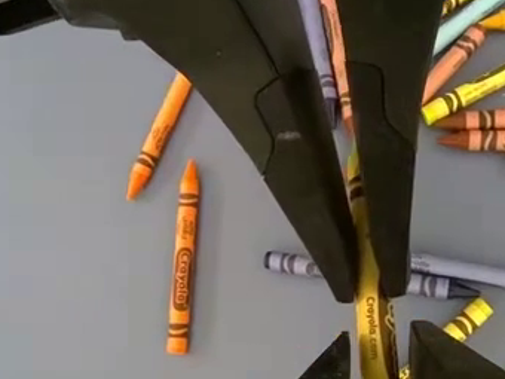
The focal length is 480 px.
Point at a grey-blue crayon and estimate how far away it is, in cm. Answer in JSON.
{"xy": [428, 286], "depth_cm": 19.8}
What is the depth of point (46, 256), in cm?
24.4
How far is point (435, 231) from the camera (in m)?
0.204
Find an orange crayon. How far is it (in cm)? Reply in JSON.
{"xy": [187, 213], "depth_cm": 22.4}
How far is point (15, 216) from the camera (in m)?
0.252
